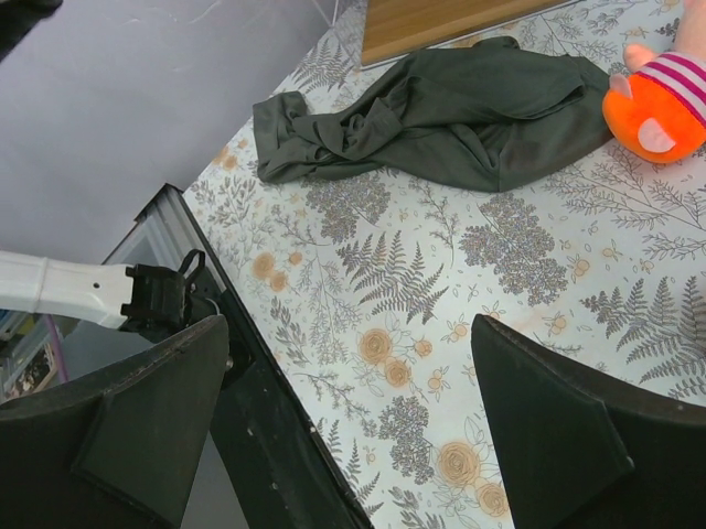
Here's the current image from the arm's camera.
Is the striped shirt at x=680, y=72 on the left or right of the gripper as seen in the photo?
=> right
Left of the end effector or right of it, where's the green cloth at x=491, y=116?
=> right
How far forward of the tool tip is the striped shirt, along the tool axis? Answer in m. Just the number.
=> 0.269
How far must you still advance to be level with the green cloth? Answer in m. Just the number.
=> 0.361
